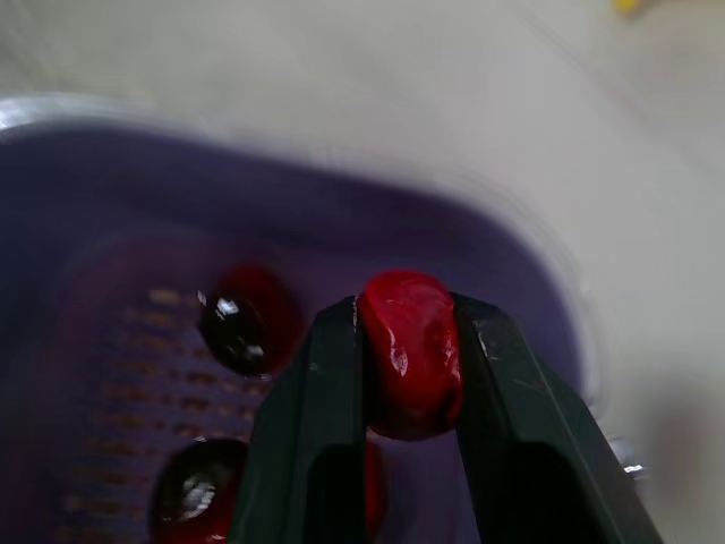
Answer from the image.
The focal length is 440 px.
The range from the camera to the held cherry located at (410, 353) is 7.1 cm.
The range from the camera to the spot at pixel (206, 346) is 13.9 cm.
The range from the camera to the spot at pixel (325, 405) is 6.1 cm.
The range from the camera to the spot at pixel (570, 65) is 20.5 cm.
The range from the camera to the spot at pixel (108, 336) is 14.4 cm.
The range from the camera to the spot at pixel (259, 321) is 13.4 cm.
